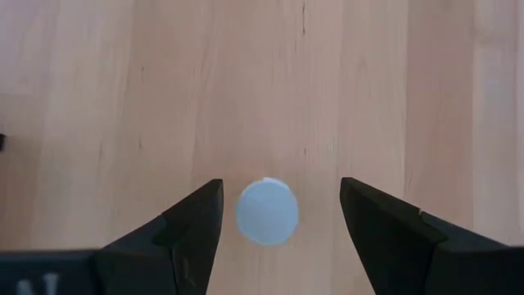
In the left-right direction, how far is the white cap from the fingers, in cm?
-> Left 0.9 cm
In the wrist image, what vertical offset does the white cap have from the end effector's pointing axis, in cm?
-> Down 0.7 cm
